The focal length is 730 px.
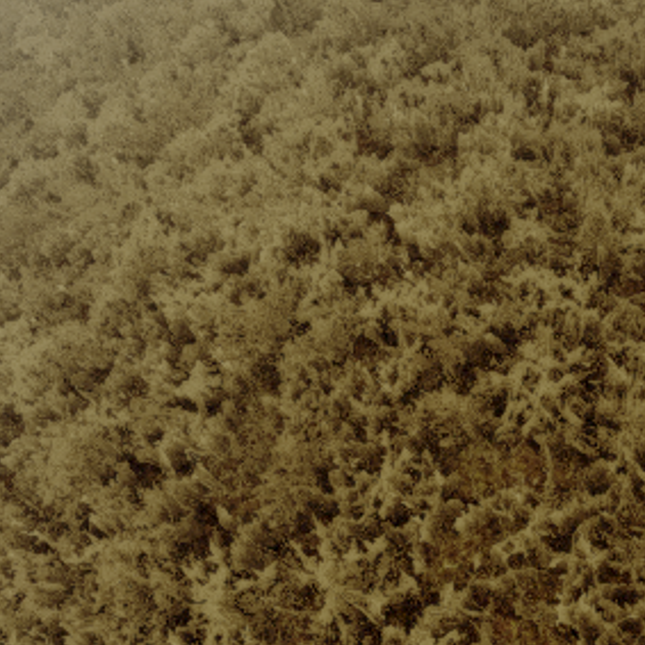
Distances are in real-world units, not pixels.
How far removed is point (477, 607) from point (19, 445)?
12.5ft

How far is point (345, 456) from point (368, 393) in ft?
1.82

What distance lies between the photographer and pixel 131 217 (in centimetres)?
729

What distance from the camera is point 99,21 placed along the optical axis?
31.3 feet

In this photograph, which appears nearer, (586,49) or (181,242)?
(586,49)

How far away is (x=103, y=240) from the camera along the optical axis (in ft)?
23.4

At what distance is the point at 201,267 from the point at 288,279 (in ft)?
3.69

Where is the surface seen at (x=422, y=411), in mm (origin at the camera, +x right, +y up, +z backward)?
(682, -556, -5114)

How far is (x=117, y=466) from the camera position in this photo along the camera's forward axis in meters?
5.58

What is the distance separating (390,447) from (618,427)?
1.55 m

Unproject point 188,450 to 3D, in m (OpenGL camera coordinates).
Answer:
(-0.98, -0.88, -5.65)

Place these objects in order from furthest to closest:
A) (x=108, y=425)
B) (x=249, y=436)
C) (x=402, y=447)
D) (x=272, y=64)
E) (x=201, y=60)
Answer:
(x=201, y=60)
(x=272, y=64)
(x=108, y=425)
(x=249, y=436)
(x=402, y=447)

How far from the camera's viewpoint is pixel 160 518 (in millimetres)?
5481

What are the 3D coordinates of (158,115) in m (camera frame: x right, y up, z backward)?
(-1.90, 2.43, -8.19)

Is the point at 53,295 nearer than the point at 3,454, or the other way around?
the point at 3,454

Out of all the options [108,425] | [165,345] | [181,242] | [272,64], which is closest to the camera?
[108,425]

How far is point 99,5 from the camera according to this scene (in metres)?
10.4

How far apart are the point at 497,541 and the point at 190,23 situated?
22.9ft

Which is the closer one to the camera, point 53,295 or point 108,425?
point 108,425

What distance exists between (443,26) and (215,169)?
2.80 m

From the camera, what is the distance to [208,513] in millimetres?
5668

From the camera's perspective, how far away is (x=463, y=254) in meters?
5.74

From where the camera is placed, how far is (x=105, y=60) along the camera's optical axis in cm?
940
